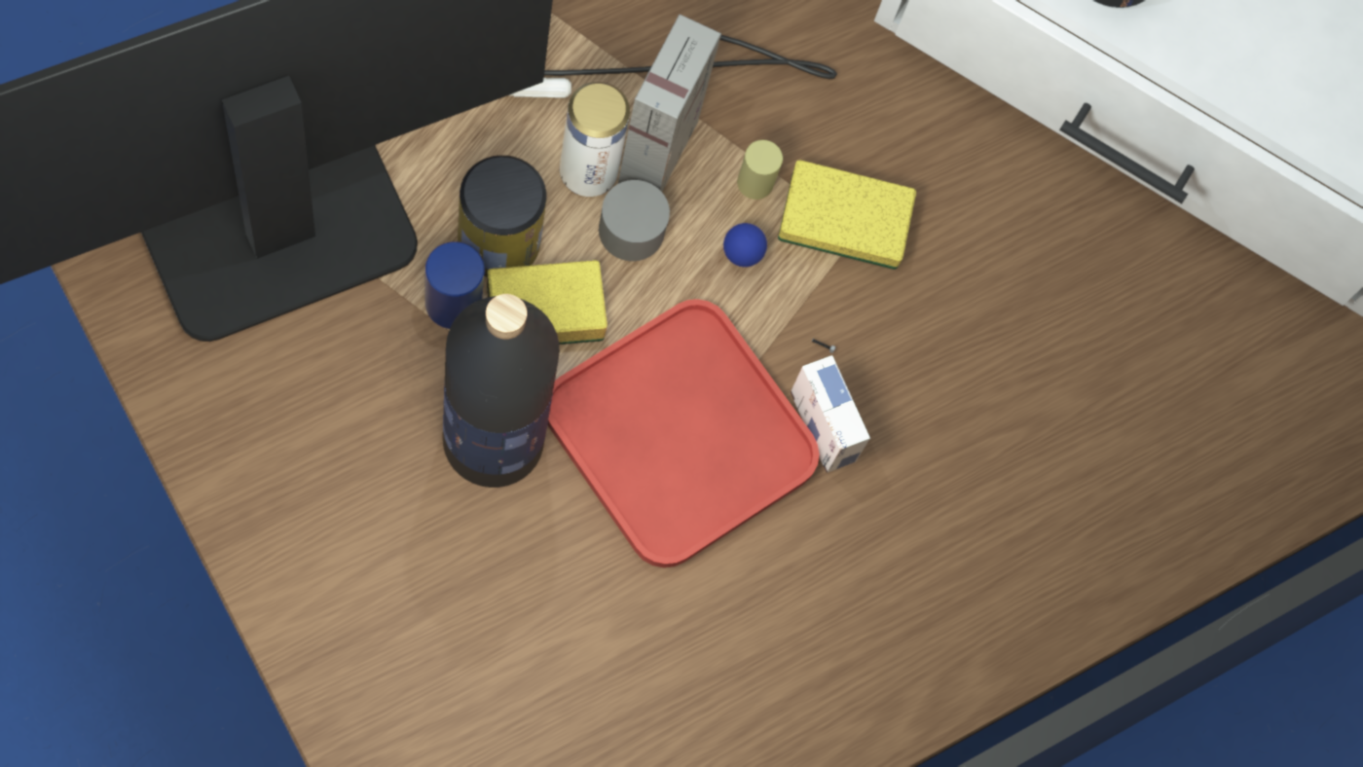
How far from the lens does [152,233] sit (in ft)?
6.69

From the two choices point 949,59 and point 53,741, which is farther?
point 53,741

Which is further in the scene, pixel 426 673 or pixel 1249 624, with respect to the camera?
pixel 426 673

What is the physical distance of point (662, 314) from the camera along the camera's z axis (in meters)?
2.06

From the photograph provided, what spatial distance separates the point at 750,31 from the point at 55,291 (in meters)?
0.94

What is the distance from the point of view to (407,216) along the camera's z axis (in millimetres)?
2070

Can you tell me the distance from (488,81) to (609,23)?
222 millimetres

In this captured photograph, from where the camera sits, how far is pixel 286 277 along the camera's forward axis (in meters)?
2.04

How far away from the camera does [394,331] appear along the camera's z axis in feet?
6.71

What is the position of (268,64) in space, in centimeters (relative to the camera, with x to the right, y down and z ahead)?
(-31.5, -24.3, 177.7)

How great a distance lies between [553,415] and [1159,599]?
21.78 inches

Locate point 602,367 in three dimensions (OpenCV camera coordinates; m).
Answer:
(-0.070, -0.014, 2.049)

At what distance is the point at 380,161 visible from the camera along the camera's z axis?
208.3 centimetres

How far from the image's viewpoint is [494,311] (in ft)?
5.67

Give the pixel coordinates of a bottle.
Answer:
[498, 389]

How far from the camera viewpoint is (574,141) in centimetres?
200.6

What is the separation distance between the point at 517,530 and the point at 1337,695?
3.724 feet
